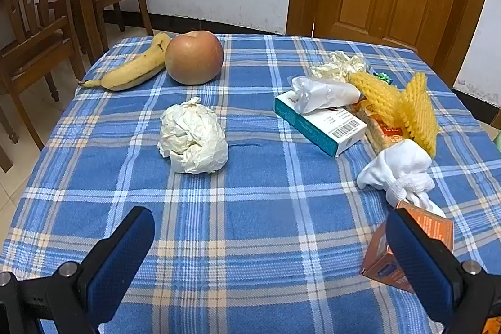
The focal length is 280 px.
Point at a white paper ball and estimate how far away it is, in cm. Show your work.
Pixel: (193, 137)
Endpoints: (178, 104), (203, 173)
Apparent size = sqrt((203 - 178)^2 + (173 - 104)^2) = 73 px
Actual size: about 6.1 cm
Distance from the camera = focal length * actual size / apparent size = 280 * 6.1 / 73 = 23.4 cm
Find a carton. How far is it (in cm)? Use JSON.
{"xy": [320, 125], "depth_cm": 26.3}
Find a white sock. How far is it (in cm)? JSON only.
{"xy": [401, 176], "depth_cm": 19.7}
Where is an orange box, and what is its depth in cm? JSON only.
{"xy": [432, 225], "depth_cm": 15.7}
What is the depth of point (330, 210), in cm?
21.4
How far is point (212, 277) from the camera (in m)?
0.166
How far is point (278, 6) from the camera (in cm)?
141.3
